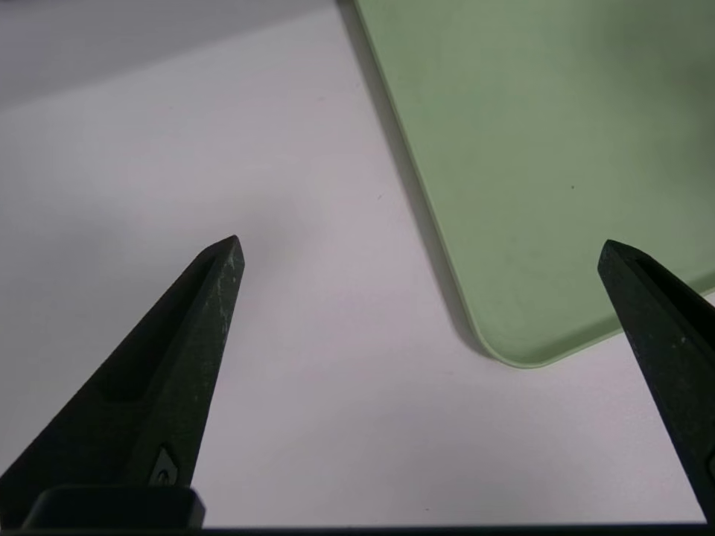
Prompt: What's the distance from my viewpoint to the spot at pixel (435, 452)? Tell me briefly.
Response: About 10.4in.

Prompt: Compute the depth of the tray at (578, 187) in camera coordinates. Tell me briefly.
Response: 10.7in, roughly.

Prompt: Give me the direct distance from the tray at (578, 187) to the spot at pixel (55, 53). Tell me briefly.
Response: Roughly 11.3in in a straight line.

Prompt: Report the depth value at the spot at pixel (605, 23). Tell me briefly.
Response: Depth: 10.8in.

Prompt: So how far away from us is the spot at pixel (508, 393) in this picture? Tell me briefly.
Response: I'd say 10.6in.

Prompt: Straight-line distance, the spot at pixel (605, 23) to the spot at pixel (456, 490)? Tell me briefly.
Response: About 11.2in.

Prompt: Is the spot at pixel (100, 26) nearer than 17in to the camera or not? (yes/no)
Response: Yes

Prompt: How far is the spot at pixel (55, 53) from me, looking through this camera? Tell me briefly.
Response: Roughly 9.8in.

